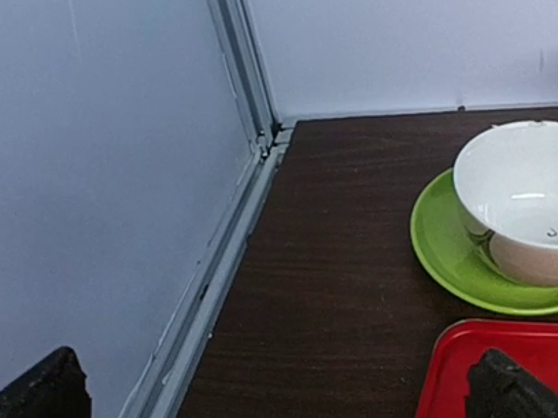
Prompt: Suppose a toy car drives from the white bowl at (551,191) straight to the photo's left side. Does it have to cross the middle of the photo?
Response: yes

Prompt: Laying a cloth over one half of the frame, right or left, which half leaves the white bowl at (551,191) covered?
Response: right

Prompt: If the image centre were the origin and the x-axis pointed left, would the green saucer at (447,255)'s x value be negative or positive?
Response: negative

